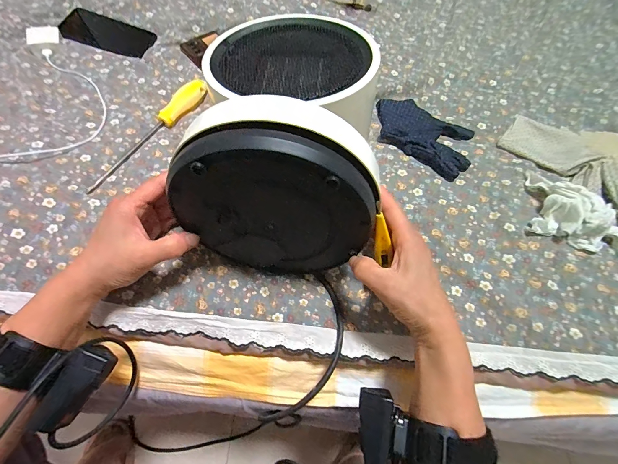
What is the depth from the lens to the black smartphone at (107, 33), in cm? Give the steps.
Edge pixels: (63, 19), (151, 46)
Actual size across the view ≈ 16.6 cm
Size in pixels = sqrt((151 - 63)^2 + (46 - 19)^2) = 92 px
Focal length ≈ 300 px
Distance from the camera = focal length * actual size / size in pixels = 300 * 16.6 / 92 = 54.1 cm
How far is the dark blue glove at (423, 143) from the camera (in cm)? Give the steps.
Edge pixels: (377, 113), (470, 162)
Actual size across the view ≈ 15.3 cm
Size in pixels = sqrt((470 - 377)^2 + (162 - 113)^2) = 105 px
Distance from the camera = focal length * actual size / size in pixels = 300 * 15.3 / 105 = 43.7 cm
